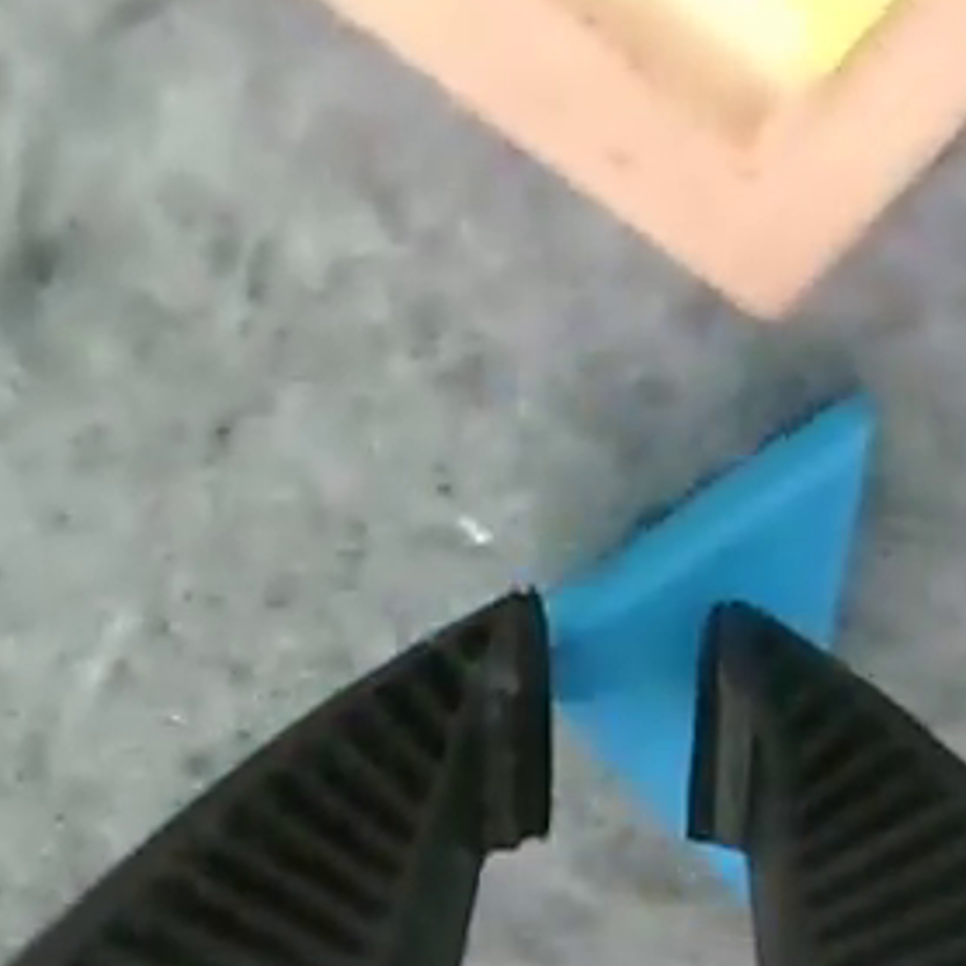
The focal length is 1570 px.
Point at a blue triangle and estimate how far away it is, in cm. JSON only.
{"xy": [755, 540], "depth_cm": 11.9}
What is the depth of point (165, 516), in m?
0.129
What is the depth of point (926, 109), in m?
0.103
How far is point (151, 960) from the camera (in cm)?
8.8
